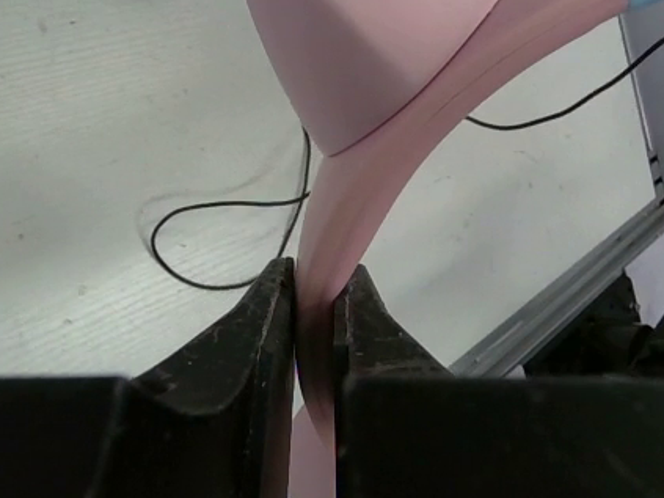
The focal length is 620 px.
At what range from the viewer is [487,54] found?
0.313ft

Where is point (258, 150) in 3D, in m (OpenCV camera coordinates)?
(-0.051, -0.069, 0.428)

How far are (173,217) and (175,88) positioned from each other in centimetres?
8.2

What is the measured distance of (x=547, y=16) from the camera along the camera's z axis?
0.09m

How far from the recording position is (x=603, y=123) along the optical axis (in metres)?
0.68

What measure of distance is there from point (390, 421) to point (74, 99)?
368 millimetres

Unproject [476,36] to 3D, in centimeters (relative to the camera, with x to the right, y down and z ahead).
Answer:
(2.3, -3.4, 9.6)

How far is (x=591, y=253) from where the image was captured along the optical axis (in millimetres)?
678

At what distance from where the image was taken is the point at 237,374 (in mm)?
82

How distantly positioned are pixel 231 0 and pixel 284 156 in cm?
11.2

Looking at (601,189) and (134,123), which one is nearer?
(134,123)

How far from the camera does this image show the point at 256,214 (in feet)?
1.41

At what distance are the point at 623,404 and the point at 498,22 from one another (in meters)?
0.08

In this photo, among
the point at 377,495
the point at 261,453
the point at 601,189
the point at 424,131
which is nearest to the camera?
the point at 377,495

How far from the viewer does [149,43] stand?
0.38 meters

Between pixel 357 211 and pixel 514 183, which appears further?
pixel 514 183

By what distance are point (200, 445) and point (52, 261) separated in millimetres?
340

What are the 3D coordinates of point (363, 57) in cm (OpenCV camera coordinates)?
(0.5, -3.2, 9.9)

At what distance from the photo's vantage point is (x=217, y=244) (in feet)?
1.36

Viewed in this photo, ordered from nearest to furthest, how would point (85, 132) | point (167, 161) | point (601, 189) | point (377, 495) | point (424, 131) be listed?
point (377, 495)
point (424, 131)
point (85, 132)
point (167, 161)
point (601, 189)

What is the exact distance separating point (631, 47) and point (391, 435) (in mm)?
826

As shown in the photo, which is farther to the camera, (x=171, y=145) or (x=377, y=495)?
(x=171, y=145)

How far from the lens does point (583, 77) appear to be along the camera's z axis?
2.148ft
